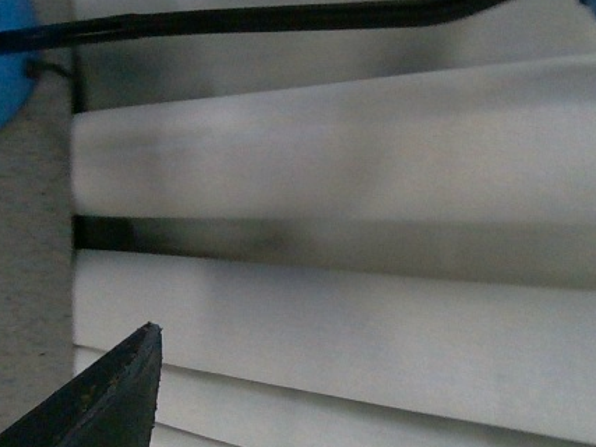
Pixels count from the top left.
Of the spot at pixel (x=129, y=422) and the spot at pixel (x=579, y=138), the one nearer the lens is the spot at pixel (x=129, y=422).
The spot at pixel (x=175, y=432) sits 13.4 inches from the camera.
Relative to the camera, the spot at pixel (x=415, y=426) sits at a depth of 9.7 inches.
